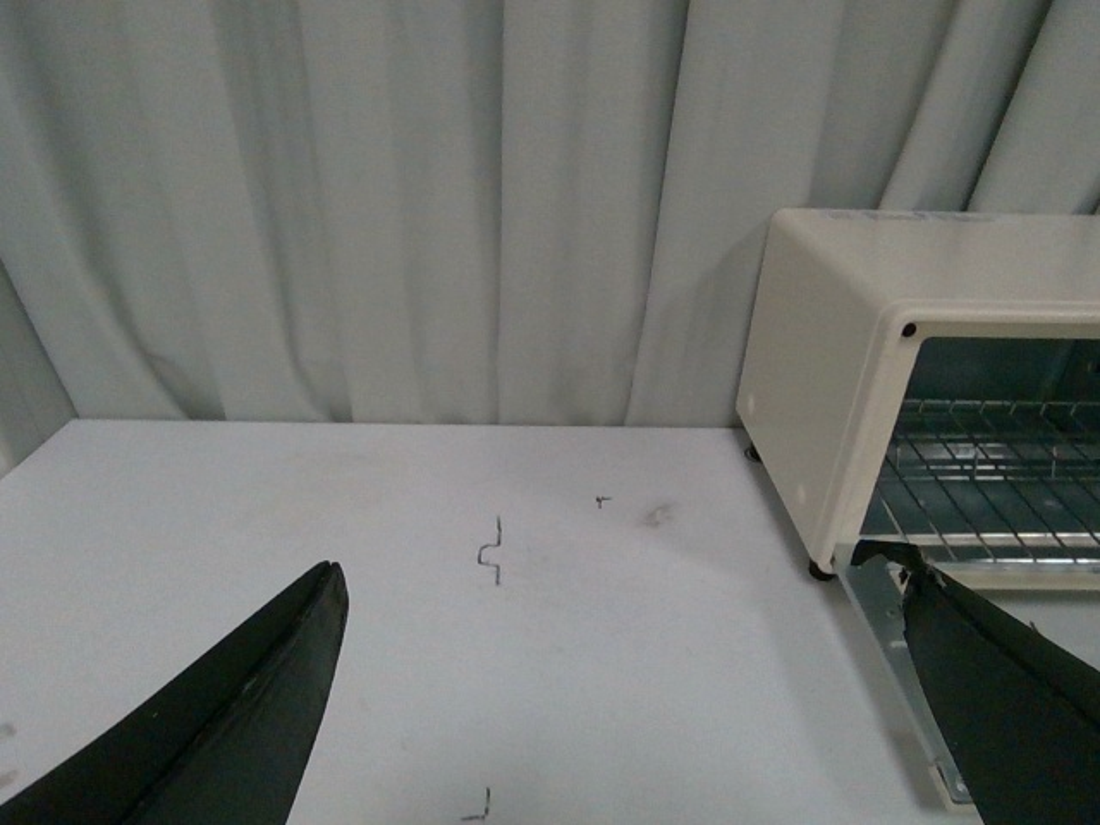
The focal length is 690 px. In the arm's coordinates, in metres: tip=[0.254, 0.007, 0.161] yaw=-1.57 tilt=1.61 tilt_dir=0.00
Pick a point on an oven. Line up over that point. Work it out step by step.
Oven: pixel (843, 344)
Where the gripper would land: below the picture
Error right in the picture ≈ 0.163 m
Error up in the picture ≈ 0.284 m
Picture right, in the arm's axes = (cos(yaw), sin(yaw)) = (cos(-1.57), sin(-1.57)) = (0.001, -1.000)
Picture up, in the arm's axes = (-sin(yaw), cos(yaw)) = (1.000, 0.001)
Move = error right * picture right + error up * picture up = 0.163 * (0.001, -1.000) + 0.284 * (1.000, 0.001) = (0.284, -0.163) m
Target = tip + move = (0.254, 0.007) + (0.284, -0.163) = (0.538, -0.156) m
Distance to move = sqrt(0.284^2 + (-0.163)^2) = 0.327 m
Already lined up (within 0.02 m)? 0.327 >= 0.02, so no
